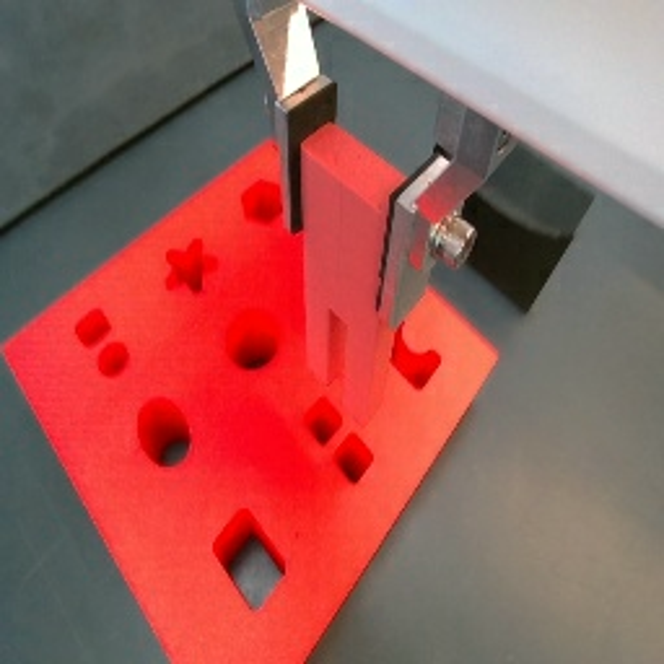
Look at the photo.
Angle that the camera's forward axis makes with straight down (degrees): 34
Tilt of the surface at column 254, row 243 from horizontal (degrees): 0
